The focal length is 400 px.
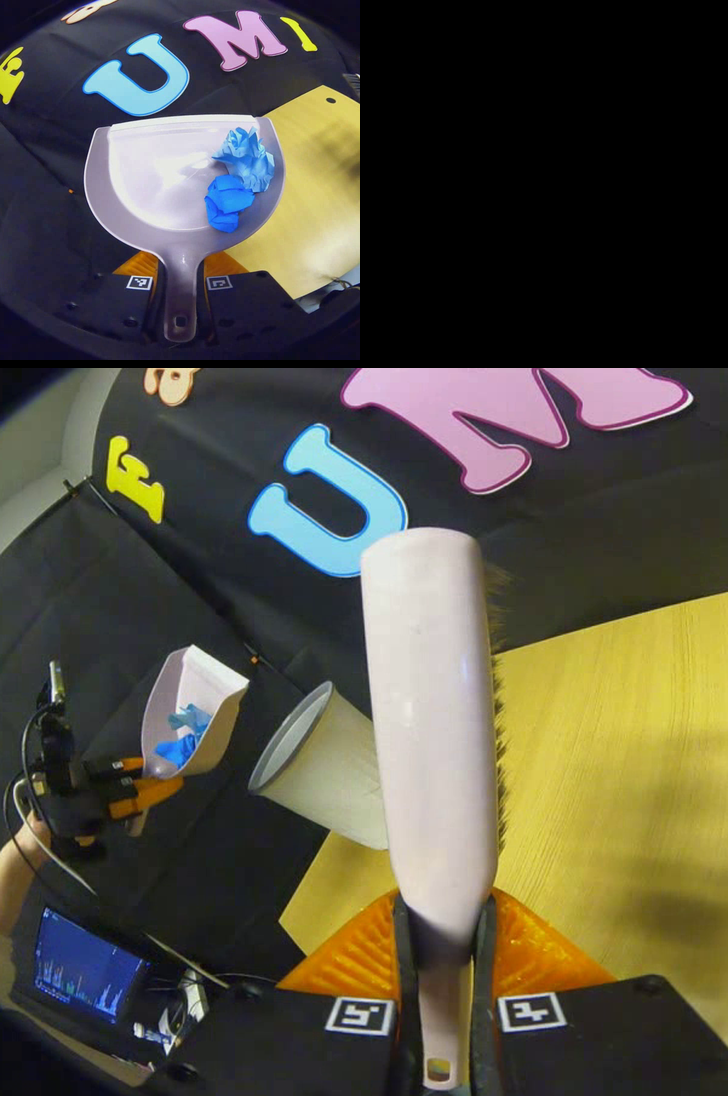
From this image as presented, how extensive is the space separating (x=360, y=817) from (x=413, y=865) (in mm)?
427

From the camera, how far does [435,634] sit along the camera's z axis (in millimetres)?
93

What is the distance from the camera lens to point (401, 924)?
4.05 inches

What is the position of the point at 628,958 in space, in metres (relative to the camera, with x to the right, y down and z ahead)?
(0.211, 0.222, 0.215)

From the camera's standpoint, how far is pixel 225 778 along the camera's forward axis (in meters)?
0.92

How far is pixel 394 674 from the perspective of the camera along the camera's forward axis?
0.10 m

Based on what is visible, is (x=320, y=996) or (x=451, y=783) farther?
(x=451, y=783)

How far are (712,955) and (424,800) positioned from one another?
0.988 feet

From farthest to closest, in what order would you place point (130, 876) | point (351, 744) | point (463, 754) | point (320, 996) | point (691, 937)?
point (130, 876), point (351, 744), point (691, 937), point (463, 754), point (320, 996)

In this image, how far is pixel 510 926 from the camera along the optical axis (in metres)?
0.10

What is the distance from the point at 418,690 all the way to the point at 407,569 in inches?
1.44

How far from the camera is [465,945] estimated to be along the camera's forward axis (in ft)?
0.35

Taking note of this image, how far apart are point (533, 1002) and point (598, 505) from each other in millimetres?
481

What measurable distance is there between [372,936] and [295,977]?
0.03 meters

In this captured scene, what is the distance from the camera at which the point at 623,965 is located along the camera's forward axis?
21.4 centimetres

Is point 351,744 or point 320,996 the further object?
point 351,744

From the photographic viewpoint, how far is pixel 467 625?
0.305ft

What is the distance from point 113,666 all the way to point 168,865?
1.881 ft

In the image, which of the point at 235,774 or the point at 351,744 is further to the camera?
the point at 235,774

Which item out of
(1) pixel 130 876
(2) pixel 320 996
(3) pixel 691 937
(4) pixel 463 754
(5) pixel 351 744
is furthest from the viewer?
(1) pixel 130 876

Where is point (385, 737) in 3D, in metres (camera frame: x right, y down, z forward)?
(0.006, 0.001, 0.103)

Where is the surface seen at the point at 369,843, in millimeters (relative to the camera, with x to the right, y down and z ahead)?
(3, 189, 562)

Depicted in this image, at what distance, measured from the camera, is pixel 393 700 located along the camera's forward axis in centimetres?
9.9
